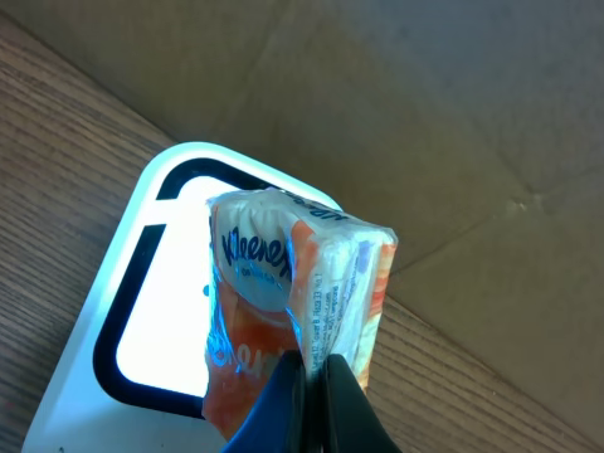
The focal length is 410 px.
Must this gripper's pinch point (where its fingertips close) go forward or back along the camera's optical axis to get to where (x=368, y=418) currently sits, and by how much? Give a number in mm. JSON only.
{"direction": "back", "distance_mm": 32}

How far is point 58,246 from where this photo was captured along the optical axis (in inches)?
7.78

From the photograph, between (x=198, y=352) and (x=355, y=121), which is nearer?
(x=198, y=352)

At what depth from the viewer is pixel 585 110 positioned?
160mm

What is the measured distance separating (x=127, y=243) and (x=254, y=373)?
0.063 metres

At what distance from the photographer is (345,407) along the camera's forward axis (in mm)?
66

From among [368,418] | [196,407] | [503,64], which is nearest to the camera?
[368,418]

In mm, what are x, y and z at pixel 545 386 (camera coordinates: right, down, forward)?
(182, 120, 296)

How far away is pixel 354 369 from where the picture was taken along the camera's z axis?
0.331 ft

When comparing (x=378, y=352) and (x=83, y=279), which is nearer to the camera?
(x=83, y=279)

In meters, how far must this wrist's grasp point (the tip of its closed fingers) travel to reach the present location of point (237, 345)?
0.024

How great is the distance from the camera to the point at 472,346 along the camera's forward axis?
0.295 m

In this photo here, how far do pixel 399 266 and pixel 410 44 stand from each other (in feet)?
0.465

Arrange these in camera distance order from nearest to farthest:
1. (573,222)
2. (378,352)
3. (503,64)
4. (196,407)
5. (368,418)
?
(368,418)
(196,407)
(503,64)
(573,222)
(378,352)

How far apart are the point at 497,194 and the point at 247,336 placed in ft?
0.511

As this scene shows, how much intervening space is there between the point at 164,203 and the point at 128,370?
0.055 meters

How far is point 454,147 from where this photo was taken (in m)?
0.195

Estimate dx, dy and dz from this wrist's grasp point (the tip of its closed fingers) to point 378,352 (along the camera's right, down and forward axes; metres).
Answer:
(0.044, 0.045, 0.160)

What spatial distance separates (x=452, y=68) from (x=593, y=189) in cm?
8.6

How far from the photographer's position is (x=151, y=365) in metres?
0.131

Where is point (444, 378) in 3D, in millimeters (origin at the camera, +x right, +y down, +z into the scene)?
(96, 102, 271)

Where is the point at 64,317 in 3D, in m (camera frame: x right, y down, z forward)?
(-0.106, 0.041, 0.185)

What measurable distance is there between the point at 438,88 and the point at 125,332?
15.8 cm

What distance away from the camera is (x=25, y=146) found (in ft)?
0.693

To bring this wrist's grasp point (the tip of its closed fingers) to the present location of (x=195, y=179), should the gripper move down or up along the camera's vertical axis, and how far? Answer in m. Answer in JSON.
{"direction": "up", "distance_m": 0.051}

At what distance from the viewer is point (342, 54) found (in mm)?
186
